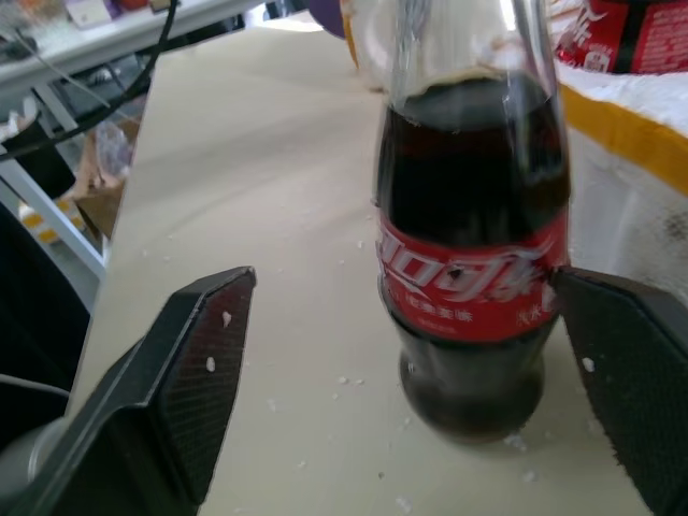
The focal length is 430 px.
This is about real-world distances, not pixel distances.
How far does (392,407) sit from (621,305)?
0.408 ft

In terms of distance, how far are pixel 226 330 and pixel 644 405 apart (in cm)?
7.5

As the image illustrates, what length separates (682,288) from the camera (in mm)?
120

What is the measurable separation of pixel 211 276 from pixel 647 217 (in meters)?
0.124

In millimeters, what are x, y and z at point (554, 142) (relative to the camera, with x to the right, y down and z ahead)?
(50, -26, 97)

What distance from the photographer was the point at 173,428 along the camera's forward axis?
61 mm

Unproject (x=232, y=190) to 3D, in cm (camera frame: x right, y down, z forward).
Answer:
(-8.2, -5.1, 32.8)

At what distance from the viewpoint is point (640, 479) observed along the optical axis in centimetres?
7.0

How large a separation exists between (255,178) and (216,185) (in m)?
0.033

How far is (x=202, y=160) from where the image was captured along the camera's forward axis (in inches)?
14.68

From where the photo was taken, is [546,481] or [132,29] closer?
[546,481]

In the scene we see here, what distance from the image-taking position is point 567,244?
0.370ft

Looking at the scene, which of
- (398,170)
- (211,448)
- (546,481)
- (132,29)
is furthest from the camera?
(132,29)

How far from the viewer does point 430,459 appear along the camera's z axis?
6.47 inches

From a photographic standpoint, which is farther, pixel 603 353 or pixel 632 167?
pixel 632 167

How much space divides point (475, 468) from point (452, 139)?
0.128 meters

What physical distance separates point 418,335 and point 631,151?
0.279 ft

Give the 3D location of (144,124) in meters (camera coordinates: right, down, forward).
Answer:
(-0.215, -0.147, 0.465)

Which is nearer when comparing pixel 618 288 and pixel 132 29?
pixel 618 288

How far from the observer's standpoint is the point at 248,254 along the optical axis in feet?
0.892

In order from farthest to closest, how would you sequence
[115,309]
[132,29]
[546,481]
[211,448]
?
1. [132,29]
2. [115,309]
3. [546,481]
4. [211,448]

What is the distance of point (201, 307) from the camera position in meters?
0.073

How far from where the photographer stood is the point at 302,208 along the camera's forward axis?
29.4cm
